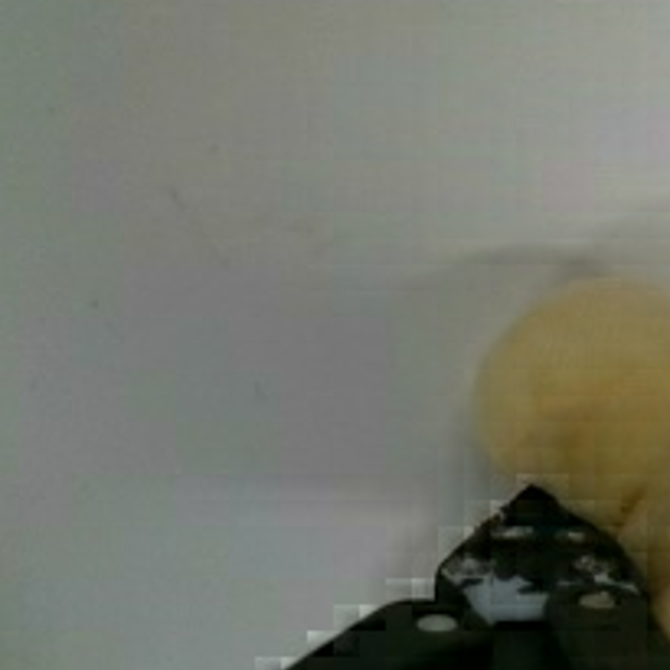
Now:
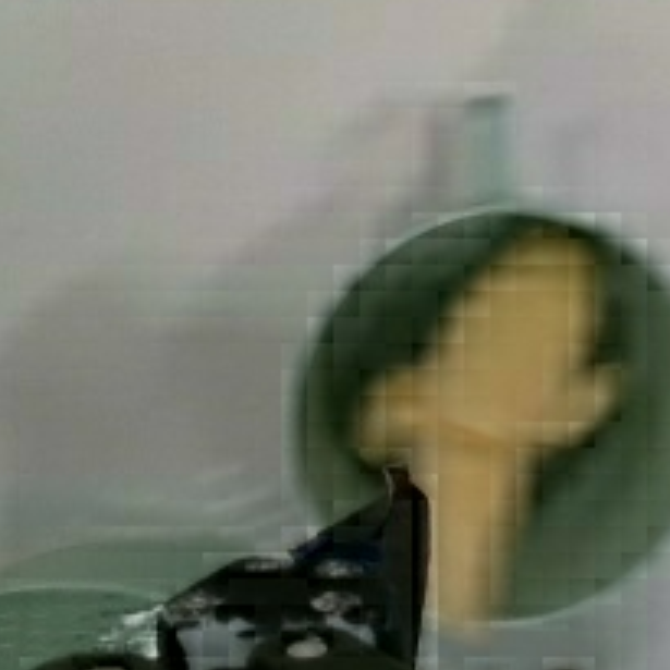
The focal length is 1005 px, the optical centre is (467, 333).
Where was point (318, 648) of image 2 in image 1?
on the gripper
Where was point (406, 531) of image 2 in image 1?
on the gripper
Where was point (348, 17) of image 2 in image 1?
out of view
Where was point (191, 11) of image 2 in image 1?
out of view
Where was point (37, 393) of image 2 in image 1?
out of view
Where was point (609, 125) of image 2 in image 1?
out of view
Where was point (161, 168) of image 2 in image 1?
out of view
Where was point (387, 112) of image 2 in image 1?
out of view
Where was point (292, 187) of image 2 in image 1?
out of view
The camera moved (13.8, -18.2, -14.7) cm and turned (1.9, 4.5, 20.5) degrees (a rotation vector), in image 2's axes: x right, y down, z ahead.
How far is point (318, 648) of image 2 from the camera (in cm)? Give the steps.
In image 1: it moves with the camera, so can't triangulate
Depth by eye ≈ 9.9 cm
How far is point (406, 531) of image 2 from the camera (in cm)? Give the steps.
In image 1: it moves with the camera, so can't triangulate
Depth by eye ≈ 13.5 cm
